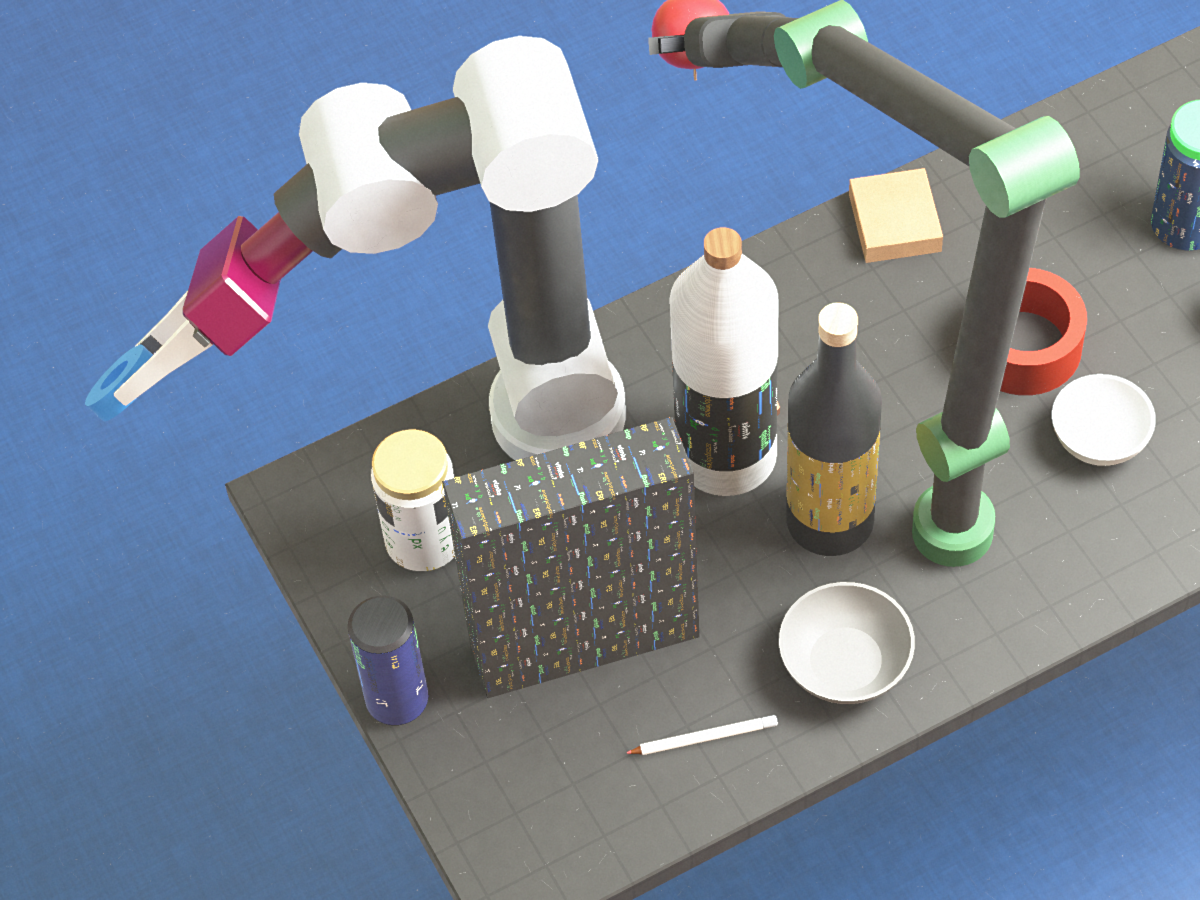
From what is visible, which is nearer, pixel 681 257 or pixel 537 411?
pixel 537 411

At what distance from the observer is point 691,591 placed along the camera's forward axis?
2.416m

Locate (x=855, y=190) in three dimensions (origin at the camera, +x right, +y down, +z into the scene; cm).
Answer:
(23.5, -23.8, 270.1)

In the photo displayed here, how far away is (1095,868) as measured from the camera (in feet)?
10.644

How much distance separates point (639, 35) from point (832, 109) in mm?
285

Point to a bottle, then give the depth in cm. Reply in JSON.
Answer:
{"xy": [833, 442], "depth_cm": 237.0}

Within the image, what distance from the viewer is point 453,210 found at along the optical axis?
3772 millimetres

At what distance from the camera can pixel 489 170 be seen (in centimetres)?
221.6

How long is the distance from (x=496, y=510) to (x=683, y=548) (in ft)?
0.592

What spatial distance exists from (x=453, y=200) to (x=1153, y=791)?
46.38 inches

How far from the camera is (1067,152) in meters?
2.024

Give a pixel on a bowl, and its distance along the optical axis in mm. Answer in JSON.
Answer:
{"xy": [846, 642], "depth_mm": 2472}

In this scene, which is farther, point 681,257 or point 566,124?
point 681,257

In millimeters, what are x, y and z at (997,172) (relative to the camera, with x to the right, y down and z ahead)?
(273, -190, 2016)

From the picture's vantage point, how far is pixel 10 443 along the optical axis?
11.848 feet

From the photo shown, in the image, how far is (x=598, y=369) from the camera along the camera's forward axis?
248.7 cm

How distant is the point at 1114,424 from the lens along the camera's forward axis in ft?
8.452

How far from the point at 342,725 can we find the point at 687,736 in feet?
3.370
